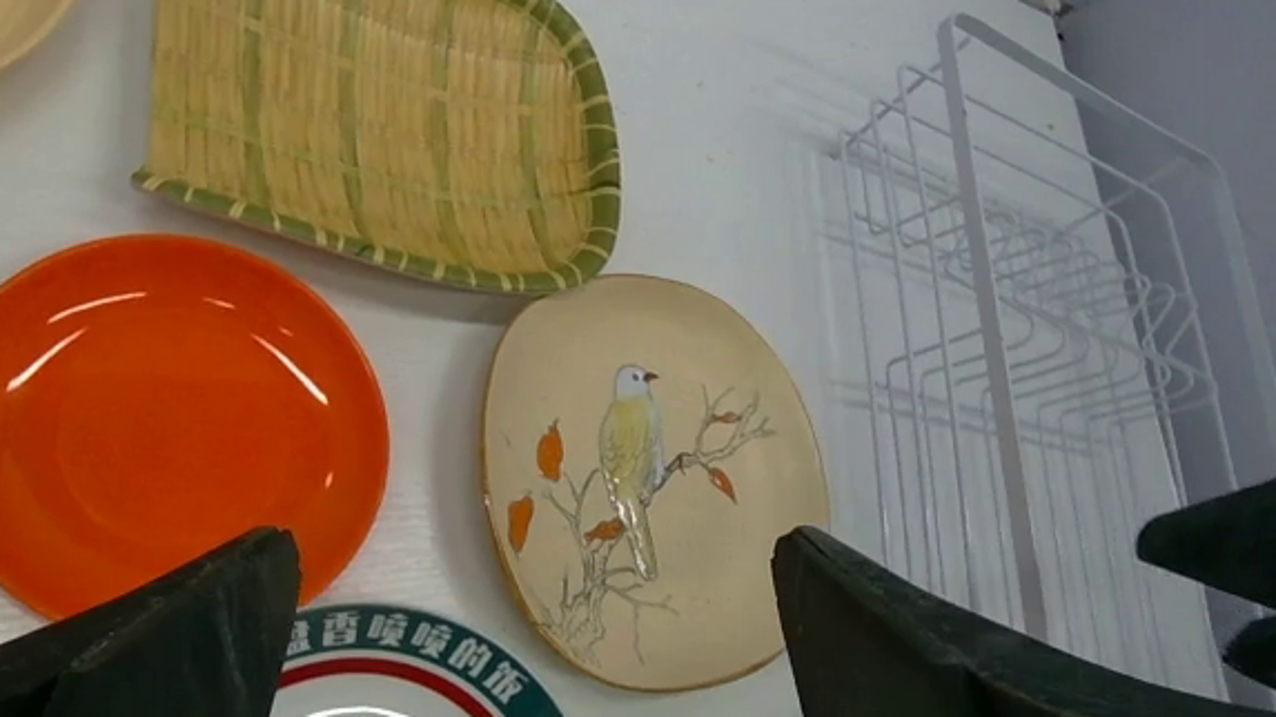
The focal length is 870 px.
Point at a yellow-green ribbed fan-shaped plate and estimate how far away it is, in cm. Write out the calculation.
Location: (373, 99)
Endpoints: (153, 46), (617, 156)
Apparent size = √((617 − 153)² + (156 − 46)²) = 477 px
Actual size ≈ 20.4 cm
Depth = focal length × actual size ÷ apparent size = 870 × 20.4 ÷ 477 = 37.2 cm
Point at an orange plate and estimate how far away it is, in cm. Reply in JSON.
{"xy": [150, 399], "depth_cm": 31.3}
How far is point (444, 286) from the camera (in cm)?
39.4
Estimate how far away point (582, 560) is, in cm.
38.7
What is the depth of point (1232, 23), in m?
0.725
